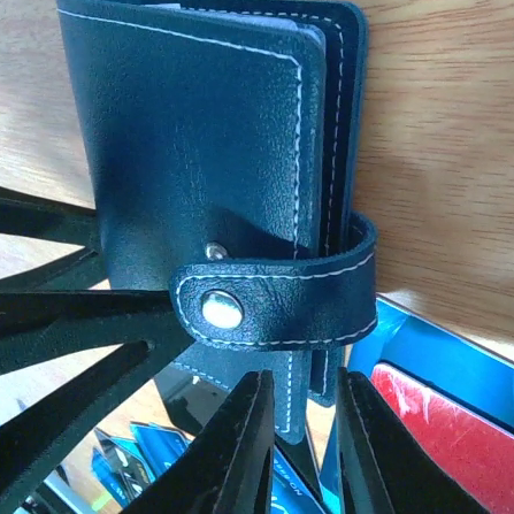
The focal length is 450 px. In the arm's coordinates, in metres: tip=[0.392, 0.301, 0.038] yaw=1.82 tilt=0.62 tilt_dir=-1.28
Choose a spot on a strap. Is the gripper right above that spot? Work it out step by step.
Strap: pixel (300, 304)
Where the gripper would land: (333, 364)
Error right in the image ≈ 0.000 m
Error up in the image ≈ 0.025 m
Image right, in the arm's axes = (cos(yaw), sin(yaw)) = (cos(1.82), sin(1.82)) = (-0.247, 0.969)
Image up, in the arm's axes = (-sin(yaw), cos(yaw)) = (-0.969, -0.247)
Move = error right × image right + error up × image up = 0.000 × (-0.247, 0.969) + 0.025 × (-0.969, -0.247) = (-0.024, -0.006) m
New position = tip + move = (0.392, 0.301) + (-0.024, -0.006) = (0.368, 0.295) m
Length of the move = √((-0.024)² + (-0.006)²) = 0.025 m
Lined up (within 0.02 m)? 0.025 ≥ 0.02, so no
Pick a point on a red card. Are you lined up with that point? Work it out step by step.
Red card: pixel (513, 478)
Where the gripper would land: (333, 364)
Error right in the image ≈ 0.041 m
Error up in the image ≈ -0.022 m
Image right, in the arm's axes = (cos(yaw), sin(yaw)) = (cos(1.82), sin(1.82)) = (-0.247, 0.969)
Image up, in the arm's axes = (-sin(yaw), cos(yaw)) = (-0.969, -0.247)
Move = error right × image right + error up × image up = 0.041 × (-0.247, 0.969) + (-0.022) × (-0.969, -0.247) = (0.011, 0.045) m
New position = tip + move = (0.392, 0.301) + (0.011, 0.045) = (0.403, 0.346) m
Length of the move = √(0.011² + 0.045²) = 0.046 m
Lined up (within 0.02 m)? 0.046 ≥ 0.02, so no
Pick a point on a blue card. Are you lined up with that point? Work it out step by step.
Blue card: pixel (513, 398)
Where the gripper would land: (333, 364)
Error right in the image ≈ 0.036 m
Error up in the image ≈ 0.000 m
Image right, in the arm's axes = (cos(yaw), sin(yaw)) = (cos(1.82), sin(1.82)) = (-0.247, 0.969)
Image up, in the arm's axes = (-sin(yaw), cos(yaw)) = (-0.969, -0.247)
Move = error right × image right + error up × image up = 0.036 × (-0.247, 0.969) + 0.000 × (-0.969, -0.247) = (-0.009, 0.035) m
New position = tip + move = (0.392, 0.301) + (-0.009, 0.035) = (0.383, 0.336) m
Length of the move = √((-0.009)² + 0.035²) = 0.036 m
Lined up (within 0.02 m)? 0.036 ≥ 0.02, so no
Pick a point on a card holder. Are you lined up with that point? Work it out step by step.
Card holder: pixel (219, 102)
Where the gripper would land: (333, 364)
Error right in the image ≈ -0.022 m
Error up in the image ≈ 0.057 m
Image right, in the arm's axes = (cos(yaw), sin(yaw)) = (cos(1.82), sin(1.82)) = (-0.247, 0.969)
Image up, in the arm's axes = (-sin(yaw), cos(yaw)) = (-0.969, -0.247)
Move = error right × image right + error up × image up = -0.022 × (-0.247, 0.969) + 0.057 × (-0.969, -0.247) = (-0.050, -0.035) m
New position = tip + move = (0.392, 0.301) + (-0.050, -0.035) = (0.342, 0.266) m
Length of the move = √((-0.050)² + (-0.035)²) = 0.061 m
Lined up (within 0.02 m)? 0.061 ≥ 0.02, so no
